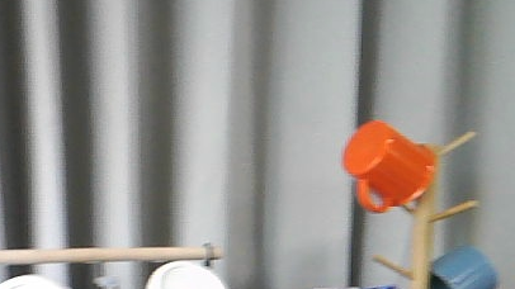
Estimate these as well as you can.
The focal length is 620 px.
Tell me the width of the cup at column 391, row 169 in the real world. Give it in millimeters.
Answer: 94
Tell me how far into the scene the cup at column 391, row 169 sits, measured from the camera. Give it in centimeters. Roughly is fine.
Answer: 65
